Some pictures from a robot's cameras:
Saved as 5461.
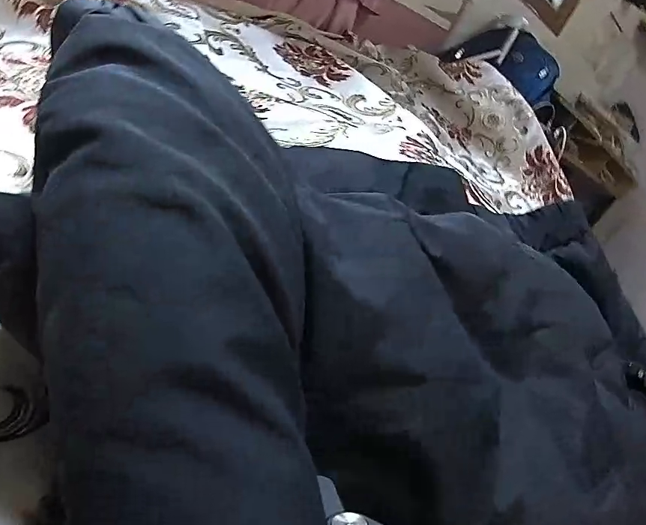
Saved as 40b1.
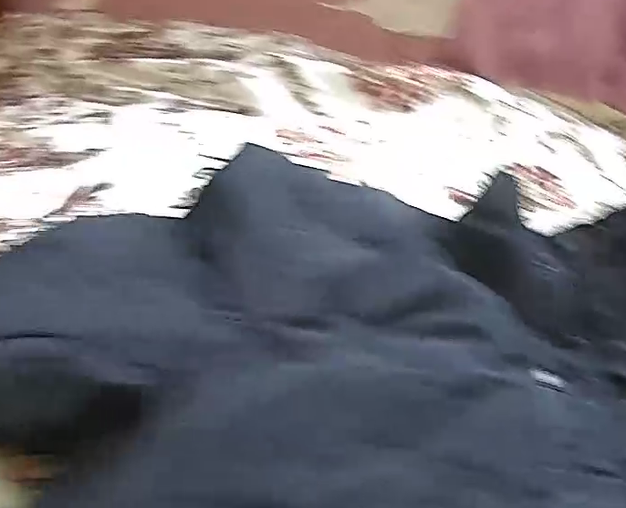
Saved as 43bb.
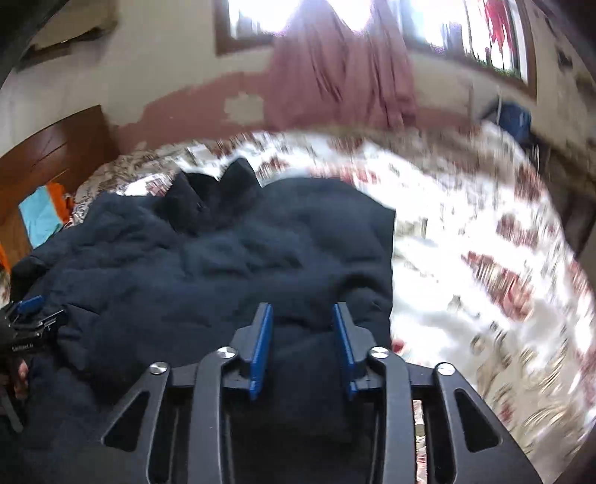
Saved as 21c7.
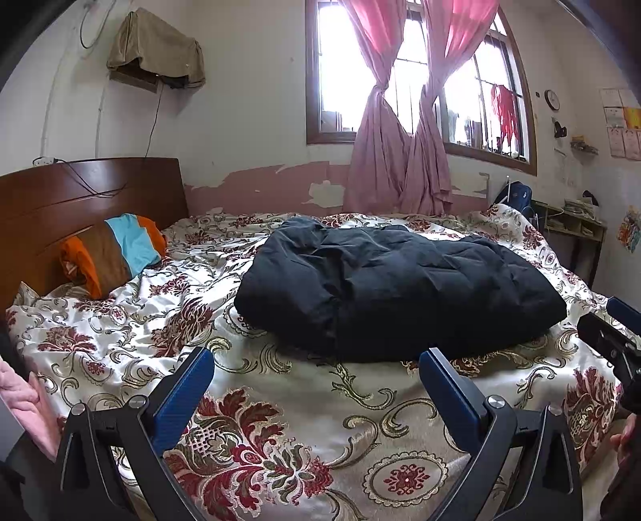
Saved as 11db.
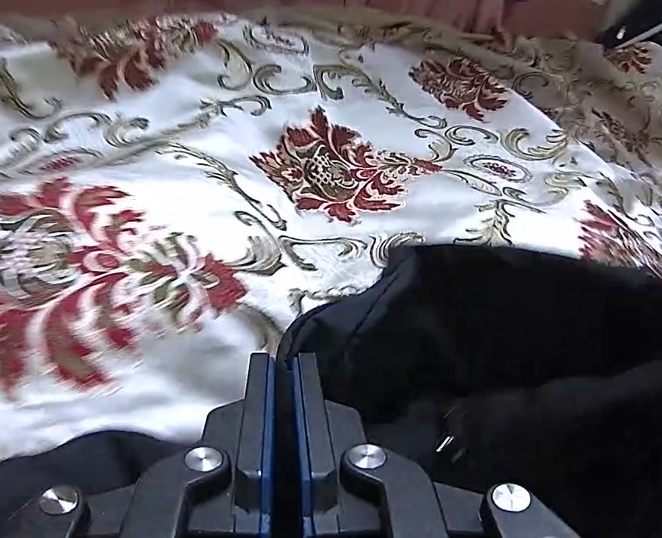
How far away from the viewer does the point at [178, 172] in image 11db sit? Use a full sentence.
The z-distance from the camera to the point at [178, 172] in image 11db is 327 millimeters.

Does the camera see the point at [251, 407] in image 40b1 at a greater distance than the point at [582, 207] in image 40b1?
no

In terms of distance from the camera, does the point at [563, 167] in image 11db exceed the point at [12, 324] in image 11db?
yes

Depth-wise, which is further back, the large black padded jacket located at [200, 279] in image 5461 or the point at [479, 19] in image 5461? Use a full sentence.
Out of the large black padded jacket located at [200, 279] in image 5461 and the point at [479, 19] in image 5461, the one further from the camera is the point at [479, 19] in image 5461.

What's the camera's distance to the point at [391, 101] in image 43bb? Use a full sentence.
The depth of the point at [391, 101] in image 43bb is 796 millimeters.

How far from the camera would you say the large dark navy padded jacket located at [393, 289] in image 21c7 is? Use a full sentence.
The photo places the large dark navy padded jacket located at [393, 289] in image 21c7 at a depth of 294 millimeters.

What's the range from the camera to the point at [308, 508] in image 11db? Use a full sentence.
The distance between the lens and the point at [308, 508] in image 11db is 68 millimeters.

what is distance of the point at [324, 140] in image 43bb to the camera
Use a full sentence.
From the lens, the point at [324, 140] in image 43bb is about 776 millimeters away.

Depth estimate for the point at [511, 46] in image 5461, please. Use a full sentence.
The photo places the point at [511, 46] in image 5461 at a depth of 1251 millimeters.

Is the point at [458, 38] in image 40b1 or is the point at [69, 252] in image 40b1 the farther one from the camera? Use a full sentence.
Measured from the camera, the farther of the point at [458, 38] in image 40b1 and the point at [69, 252] in image 40b1 is the point at [458, 38] in image 40b1.

